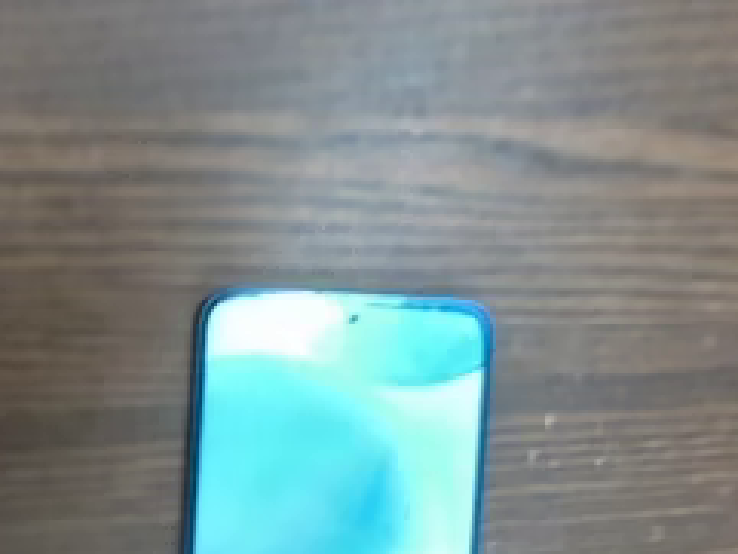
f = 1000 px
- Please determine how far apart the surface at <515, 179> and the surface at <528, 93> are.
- 24 millimetres
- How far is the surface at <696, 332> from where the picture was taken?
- 282 millimetres
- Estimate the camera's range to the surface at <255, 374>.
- 257 millimetres
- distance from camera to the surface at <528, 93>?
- 272 millimetres
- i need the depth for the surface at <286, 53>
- 262 millimetres
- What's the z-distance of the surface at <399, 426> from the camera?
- 262 millimetres
